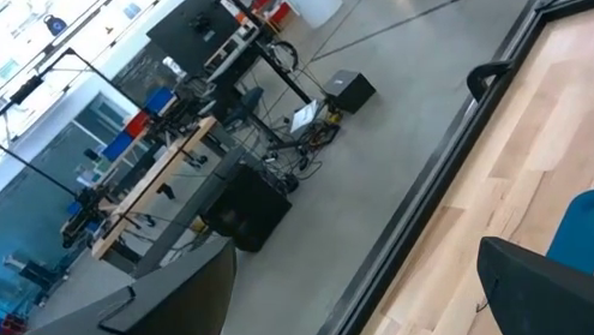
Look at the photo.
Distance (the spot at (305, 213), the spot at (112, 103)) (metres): 3.1
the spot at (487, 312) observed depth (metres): 0.4
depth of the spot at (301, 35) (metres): 5.5
